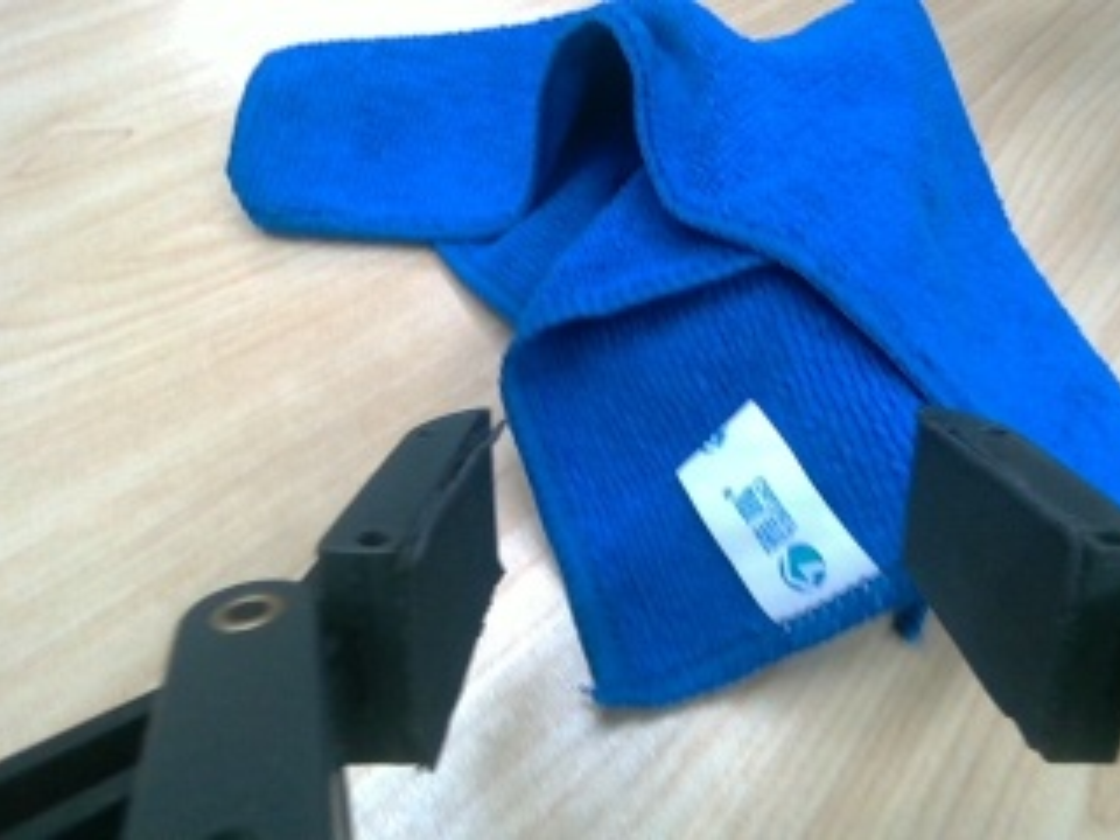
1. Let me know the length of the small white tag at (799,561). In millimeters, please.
34 mm.
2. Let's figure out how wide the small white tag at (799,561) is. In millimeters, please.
19 mm.
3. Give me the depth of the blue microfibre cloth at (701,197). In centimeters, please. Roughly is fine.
14 cm.
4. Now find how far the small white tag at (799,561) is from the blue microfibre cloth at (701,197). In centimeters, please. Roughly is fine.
7 cm.
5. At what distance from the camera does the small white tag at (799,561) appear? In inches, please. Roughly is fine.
5 in.
